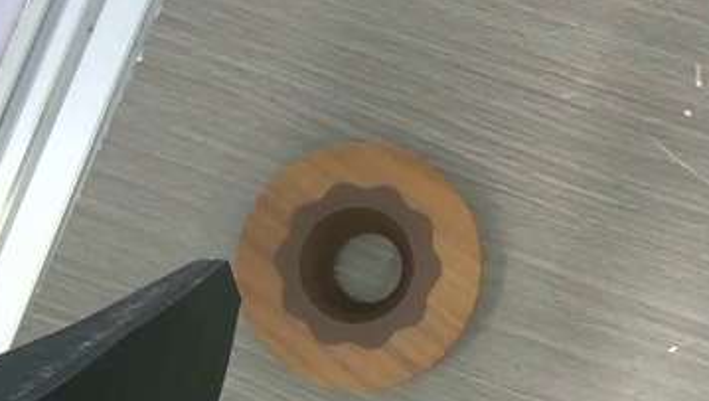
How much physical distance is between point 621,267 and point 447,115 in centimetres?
10.1

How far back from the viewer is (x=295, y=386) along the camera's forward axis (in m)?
0.373

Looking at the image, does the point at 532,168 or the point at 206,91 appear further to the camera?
the point at 206,91

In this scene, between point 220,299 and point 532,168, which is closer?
point 220,299

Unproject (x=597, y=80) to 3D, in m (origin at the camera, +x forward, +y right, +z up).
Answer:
(0.365, 0.107, 0.053)

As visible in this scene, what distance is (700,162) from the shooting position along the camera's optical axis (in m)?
0.350

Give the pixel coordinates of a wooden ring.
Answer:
[360, 267]

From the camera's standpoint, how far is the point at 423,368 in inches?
13.25

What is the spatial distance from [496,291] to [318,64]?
13.0 cm

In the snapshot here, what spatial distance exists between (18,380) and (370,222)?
0.266 meters

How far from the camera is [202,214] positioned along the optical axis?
39.3cm

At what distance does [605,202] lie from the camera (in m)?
0.356

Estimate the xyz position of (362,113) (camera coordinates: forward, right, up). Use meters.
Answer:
(0.384, 0.005, 0.039)

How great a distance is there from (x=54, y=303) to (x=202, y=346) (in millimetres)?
283

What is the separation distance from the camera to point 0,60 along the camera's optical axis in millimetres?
461

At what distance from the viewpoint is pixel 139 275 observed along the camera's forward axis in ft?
1.295

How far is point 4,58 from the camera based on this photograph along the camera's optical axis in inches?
17.97
